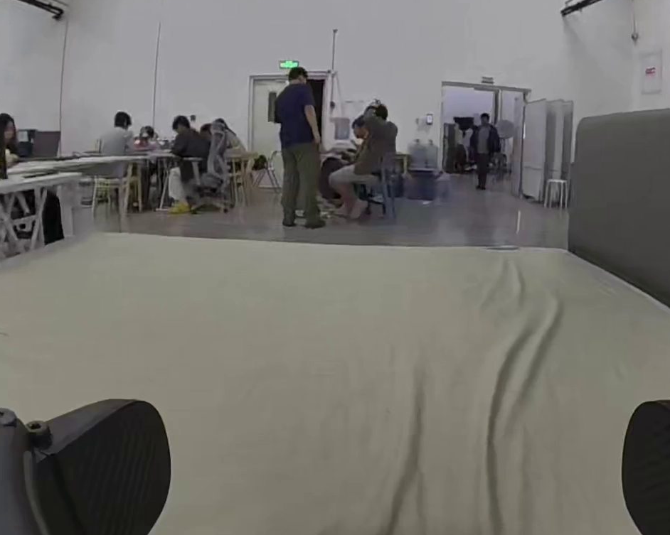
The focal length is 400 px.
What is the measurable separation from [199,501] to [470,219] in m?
4.957

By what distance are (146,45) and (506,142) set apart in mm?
7503

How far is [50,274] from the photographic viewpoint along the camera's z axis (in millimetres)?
1029

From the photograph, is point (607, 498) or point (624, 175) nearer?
point (607, 498)

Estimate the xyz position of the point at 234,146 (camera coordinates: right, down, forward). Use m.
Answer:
(-1.423, -1.622, 5.330)

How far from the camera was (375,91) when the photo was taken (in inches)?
261.19

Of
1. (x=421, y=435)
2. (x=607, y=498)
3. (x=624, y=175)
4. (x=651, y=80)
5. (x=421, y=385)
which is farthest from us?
(x=651, y=80)

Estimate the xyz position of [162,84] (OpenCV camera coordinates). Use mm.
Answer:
(-3385, -3314, 6743)

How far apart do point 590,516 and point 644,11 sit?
9.202m

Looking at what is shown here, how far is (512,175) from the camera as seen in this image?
7.166m

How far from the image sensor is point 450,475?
0.420m

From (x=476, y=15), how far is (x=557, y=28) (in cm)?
169.5

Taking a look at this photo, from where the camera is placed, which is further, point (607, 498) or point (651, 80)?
point (651, 80)

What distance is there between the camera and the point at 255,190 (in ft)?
22.244

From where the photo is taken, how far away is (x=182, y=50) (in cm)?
653.7

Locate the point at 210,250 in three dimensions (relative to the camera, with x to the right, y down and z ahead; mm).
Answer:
(-433, -51, 1369)

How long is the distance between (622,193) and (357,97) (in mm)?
6381

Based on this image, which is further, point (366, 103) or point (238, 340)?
point (366, 103)

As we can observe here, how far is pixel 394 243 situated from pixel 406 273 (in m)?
2.616

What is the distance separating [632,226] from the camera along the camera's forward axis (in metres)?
0.926

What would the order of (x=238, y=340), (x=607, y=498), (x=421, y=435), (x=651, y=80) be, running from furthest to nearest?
(x=651, y=80)
(x=238, y=340)
(x=421, y=435)
(x=607, y=498)

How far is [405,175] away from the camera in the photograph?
6254 mm

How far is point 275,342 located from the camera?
2.471 ft
